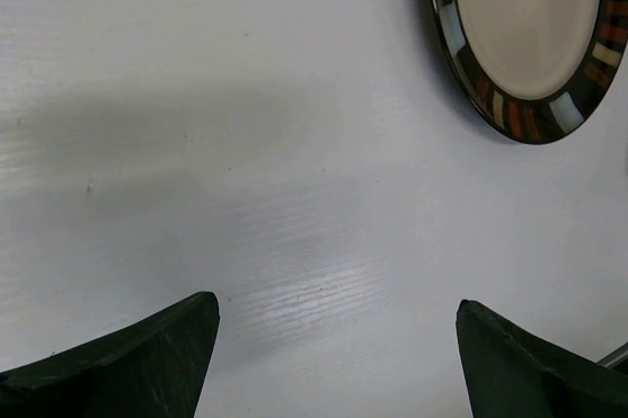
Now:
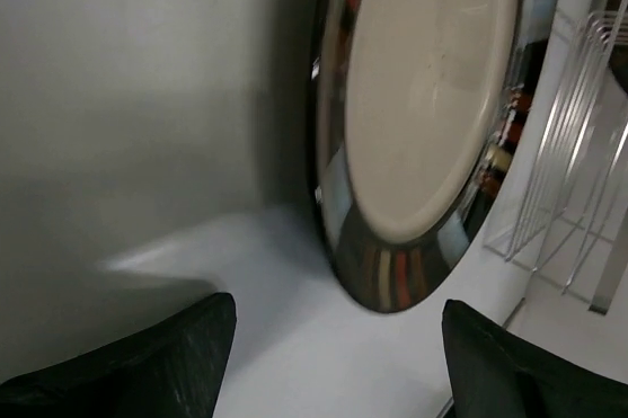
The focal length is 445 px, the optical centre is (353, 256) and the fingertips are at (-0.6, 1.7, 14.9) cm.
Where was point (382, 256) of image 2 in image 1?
[495, 94]
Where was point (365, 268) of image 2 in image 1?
[480, 91]
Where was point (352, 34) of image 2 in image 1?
out of view
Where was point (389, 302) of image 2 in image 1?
[503, 126]
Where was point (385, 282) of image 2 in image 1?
[499, 112]
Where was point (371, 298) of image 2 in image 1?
[487, 113]
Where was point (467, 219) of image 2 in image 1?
[580, 103]
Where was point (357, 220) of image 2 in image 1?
[472, 58]
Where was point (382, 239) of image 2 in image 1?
[495, 85]
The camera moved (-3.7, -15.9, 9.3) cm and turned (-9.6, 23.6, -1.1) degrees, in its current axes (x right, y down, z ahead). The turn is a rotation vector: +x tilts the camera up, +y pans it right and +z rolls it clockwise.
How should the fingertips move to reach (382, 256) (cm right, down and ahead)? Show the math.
In image 1: (495, 94)
Lens distortion: small
Without the rotation = (495, 94) rotated by (9.6, -23.6, 1.1) degrees = (314, 14)
Disparity in y = 14 - 256 = -242 px
Pixels from centre = 14 - 256 = -242 px
Depth = (focal length × move down - pixels from centre × move ahead) / disparity = (445 × (-15.9) - (-242) × 9.3) / (-242) = (-7075.5 - (-2250.6)) / (-242) = -4824.9 / (-242) = 19.9 cm
Right of the camera = (x - centre x) × depth / focal length = (382 - 353) × 19.9 / 445 = 1.3 cm
Down from the camera = (y - centre y) × depth / focal length = (256 - 256) × 19.9 / 445 = 0.0 cm
From the fingertips = (right, down, depth) - fingertips = (1.3, 0.0, 19.9) - (-0.6, 1.7, 14.9) = (1.9, -1.7, 5.0) cm
Between the fingers? no
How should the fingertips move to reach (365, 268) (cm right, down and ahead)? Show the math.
In image 1: (480, 91)
Lens distortion: small
Without the rotation = (480, 91) rotated by (9.6, -23.6, 1.1) degrees = (299, 7)
Disparity in y = 7 - 268 = -261 px
Pixels from centre = 7 - 256 = -249 px
Depth = (focal length × move down - pixels from centre × move ahead) / disparity = (445 × (-15.9) - (-249) × 9.3) / (-261) = (-7075.5 - (-2315.7)) / (-261) = -4759.8 / (-261) = 18.2 cm
Right of the camera = (x - centre x) × depth / focal length = (365 - 353) × 18.2 / 445 = 0.5 cm
Down from the camera = (y - centre y) × depth / focal length = (268 - 256) × 18.2 / 445 = 0.5 cm
From the fingertips = (right, down, depth) - fingertips = (0.5, 0.5, 18.2) - (-0.6, 1.7, 14.9) = (1.1, -1.2, 3.3) cm
Between the fingers? no
